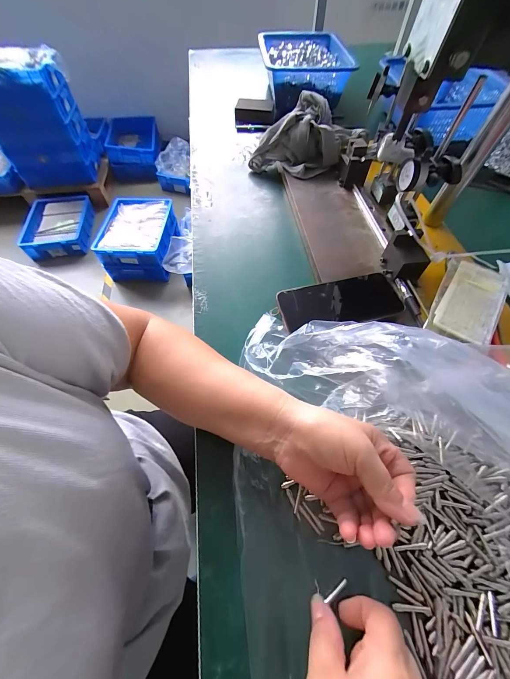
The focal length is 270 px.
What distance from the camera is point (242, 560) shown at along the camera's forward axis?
24.8cm

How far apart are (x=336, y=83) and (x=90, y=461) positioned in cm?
91.3

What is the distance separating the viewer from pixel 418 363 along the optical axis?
0.30 meters

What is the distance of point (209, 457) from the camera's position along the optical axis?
0.29m

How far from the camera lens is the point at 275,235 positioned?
0.49 metres

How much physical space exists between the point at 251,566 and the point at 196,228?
48.8cm

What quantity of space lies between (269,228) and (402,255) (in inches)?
8.94

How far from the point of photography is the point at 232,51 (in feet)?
3.23

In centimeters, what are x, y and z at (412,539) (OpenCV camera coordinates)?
(14.6, 18.5, 25.3)

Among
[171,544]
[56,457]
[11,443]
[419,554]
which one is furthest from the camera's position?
[171,544]

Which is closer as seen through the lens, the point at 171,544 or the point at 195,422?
the point at 195,422

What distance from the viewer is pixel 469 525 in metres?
0.26

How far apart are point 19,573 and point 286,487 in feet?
0.67

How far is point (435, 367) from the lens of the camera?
29.9 centimetres

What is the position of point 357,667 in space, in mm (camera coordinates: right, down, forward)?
(63, 202, 170)

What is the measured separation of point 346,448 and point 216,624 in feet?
0.60

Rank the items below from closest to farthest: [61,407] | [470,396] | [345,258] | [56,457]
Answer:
[56,457]
[61,407]
[470,396]
[345,258]

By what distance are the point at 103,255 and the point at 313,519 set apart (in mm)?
1446

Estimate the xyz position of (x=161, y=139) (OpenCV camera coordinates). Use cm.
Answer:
(-77.2, -165.1, 224.8)

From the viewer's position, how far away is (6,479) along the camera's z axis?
6.00 inches

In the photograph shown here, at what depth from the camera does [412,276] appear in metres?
0.38

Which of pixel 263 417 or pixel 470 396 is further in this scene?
pixel 470 396

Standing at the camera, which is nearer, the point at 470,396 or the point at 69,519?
the point at 69,519
